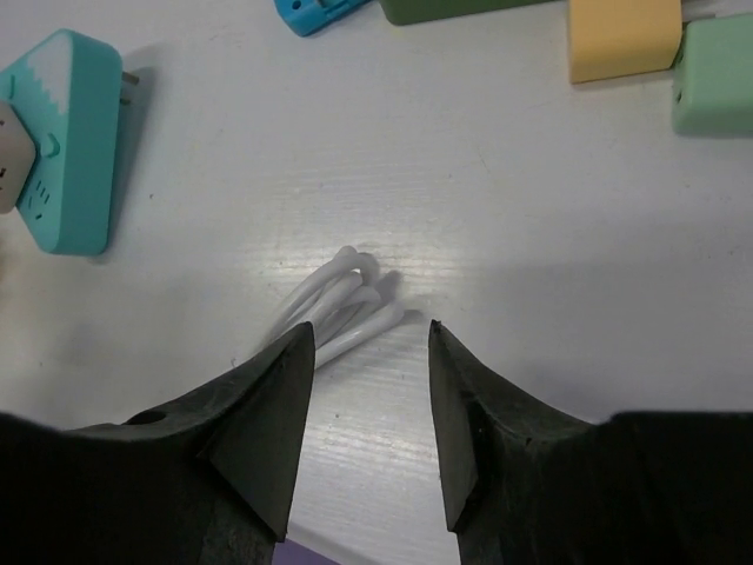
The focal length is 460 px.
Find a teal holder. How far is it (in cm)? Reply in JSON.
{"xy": [61, 87], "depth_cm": 27.1}
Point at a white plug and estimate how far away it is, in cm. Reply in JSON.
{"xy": [12, 161], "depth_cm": 27.3}
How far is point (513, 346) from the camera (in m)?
0.217
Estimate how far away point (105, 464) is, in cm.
4.5
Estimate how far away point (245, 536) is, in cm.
8.2
